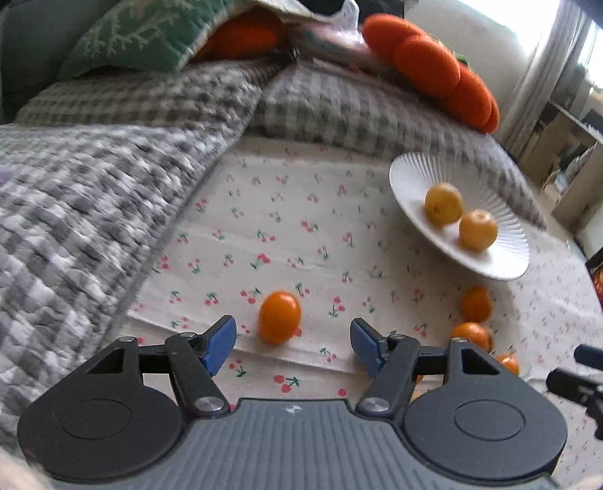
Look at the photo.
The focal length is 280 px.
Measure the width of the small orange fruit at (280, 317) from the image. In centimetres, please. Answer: 2.9
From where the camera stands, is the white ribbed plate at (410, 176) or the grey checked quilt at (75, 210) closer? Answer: grey checked quilt
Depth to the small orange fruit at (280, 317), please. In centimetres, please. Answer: 18.6
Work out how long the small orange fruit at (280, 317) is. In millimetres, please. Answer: 41
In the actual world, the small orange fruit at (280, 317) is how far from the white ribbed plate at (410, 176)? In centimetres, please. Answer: 25.4
